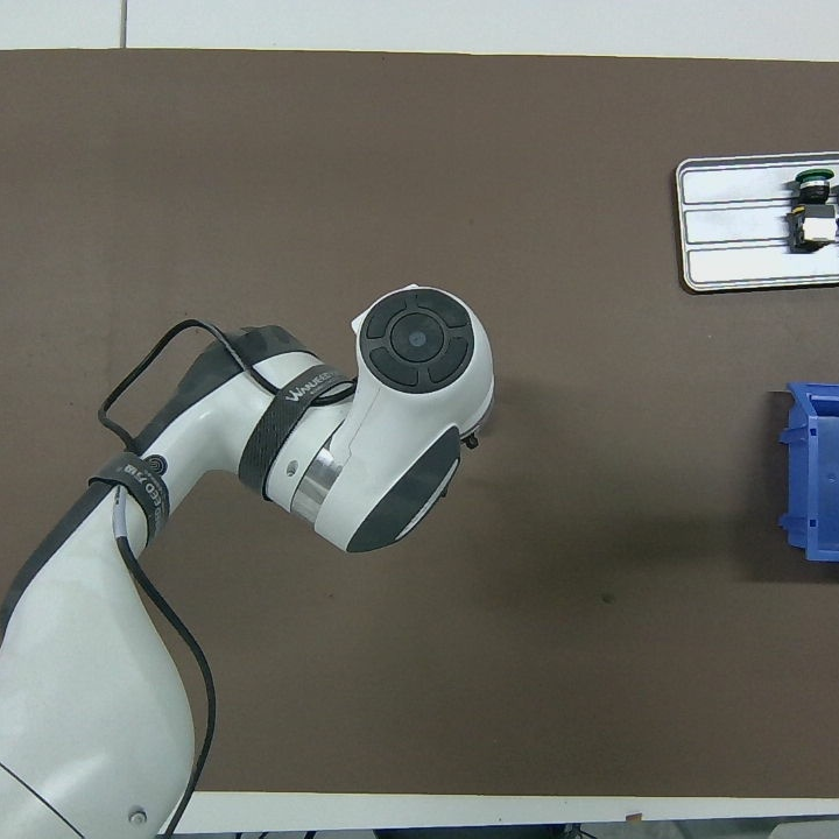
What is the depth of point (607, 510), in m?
0.85
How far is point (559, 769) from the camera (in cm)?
81.7
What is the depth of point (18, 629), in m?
0.39
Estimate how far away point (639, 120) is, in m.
0.88
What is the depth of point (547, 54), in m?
0.89
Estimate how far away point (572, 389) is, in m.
0.85
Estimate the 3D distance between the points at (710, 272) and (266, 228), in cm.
48.8
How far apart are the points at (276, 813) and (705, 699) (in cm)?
45.6
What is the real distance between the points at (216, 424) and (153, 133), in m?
0.53
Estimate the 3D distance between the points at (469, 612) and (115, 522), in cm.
46.9
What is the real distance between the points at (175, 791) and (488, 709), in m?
0.49
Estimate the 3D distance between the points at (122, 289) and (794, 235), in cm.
72.6
